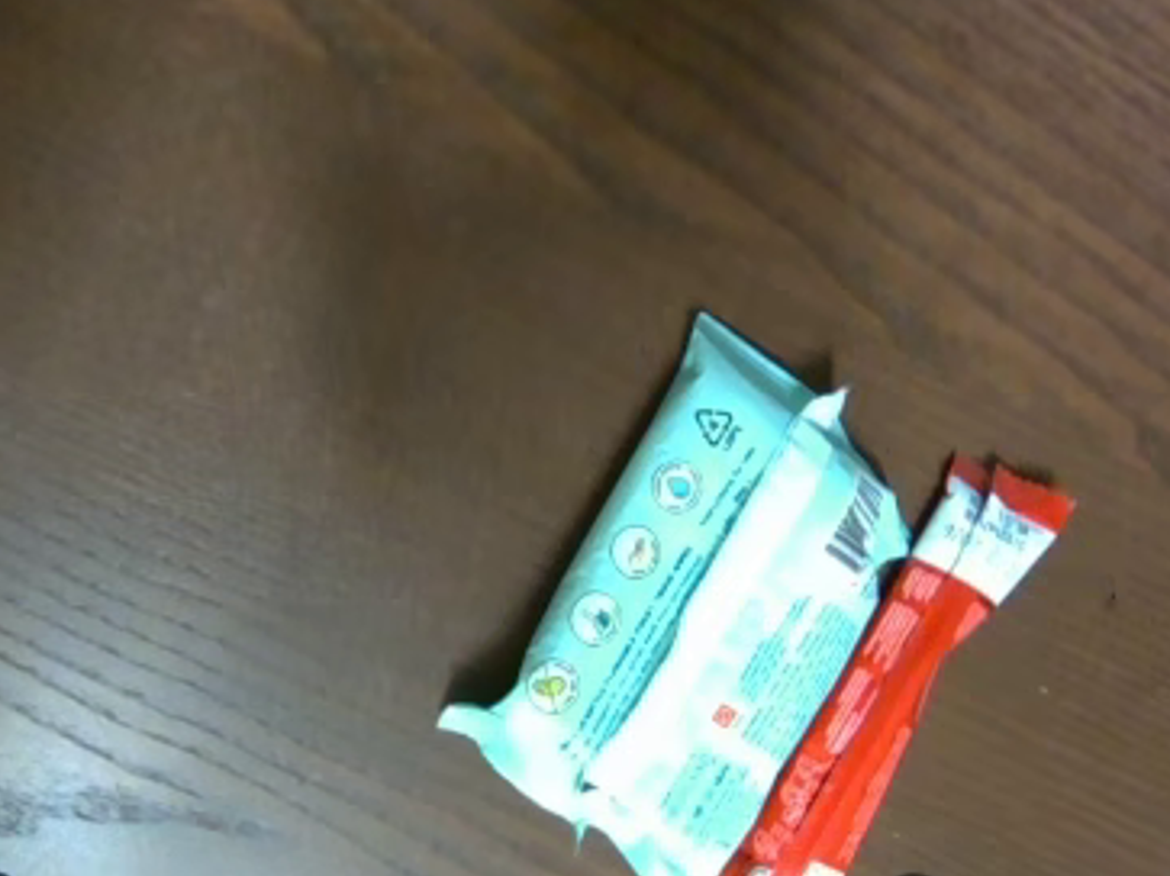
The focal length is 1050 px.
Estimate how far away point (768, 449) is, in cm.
25.5
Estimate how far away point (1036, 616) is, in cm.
29.1
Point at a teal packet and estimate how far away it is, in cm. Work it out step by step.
Location: (720, 590)
Endpoints: (566, 819), (839, 394)
Span in pixels = sqrt((839 - 566)**2 + (819 - 394)**2) = 505 px
Real span ~ 12.7 cm
Depth = focal length * real span / span in pixels = 1050 * 12.7 / 505 = 26.4 cm
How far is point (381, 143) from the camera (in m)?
0.26
